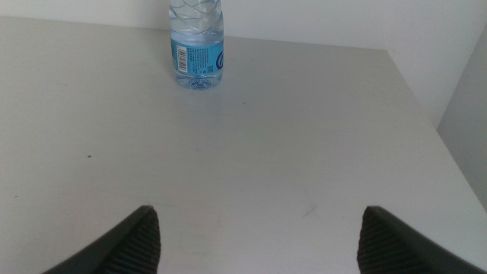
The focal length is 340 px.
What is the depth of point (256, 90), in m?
0.472
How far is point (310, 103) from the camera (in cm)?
45.4
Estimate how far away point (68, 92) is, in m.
0.435
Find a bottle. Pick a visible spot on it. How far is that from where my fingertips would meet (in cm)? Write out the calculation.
Where the fingertips would meet: pixel (259, 231), depth ~ 11.9 cm
Bottle: pixel (195, 14), depth ~ 40.4 cm
Forward = object depth - fingertip depth = 40.4 - 11.9 = 28.5 cm
Right of the fingertips ~ -5.8 cm
Down from the fingertips ~ -17.7 cm
Distance = sqrt(forward**2 + right**2 + down**2) = sqrt(28.5**2 + (-5.8)**2 + (-17.7)**2) = 34.0 cm
